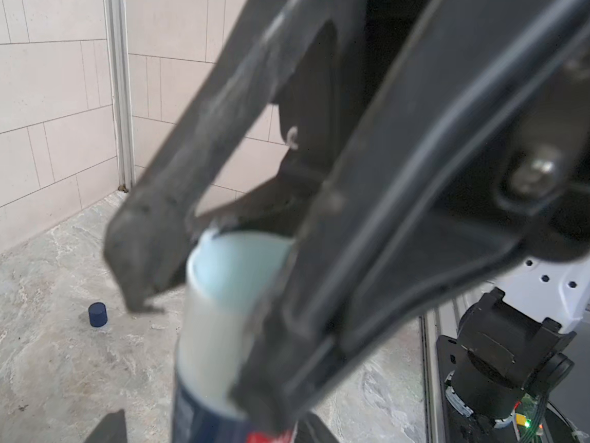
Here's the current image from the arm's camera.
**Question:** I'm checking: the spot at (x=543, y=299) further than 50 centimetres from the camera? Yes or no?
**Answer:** No

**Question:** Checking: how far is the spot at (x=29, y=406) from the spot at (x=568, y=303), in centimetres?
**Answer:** ~56.8 centimetres

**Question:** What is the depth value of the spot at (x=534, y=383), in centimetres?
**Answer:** ~41.9 centimetres

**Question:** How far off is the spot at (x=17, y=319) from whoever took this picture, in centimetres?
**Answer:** ~42.7 centimetres

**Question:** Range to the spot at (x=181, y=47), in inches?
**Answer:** ~28.2 inches

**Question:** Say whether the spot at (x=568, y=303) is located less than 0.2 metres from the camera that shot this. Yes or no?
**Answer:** No

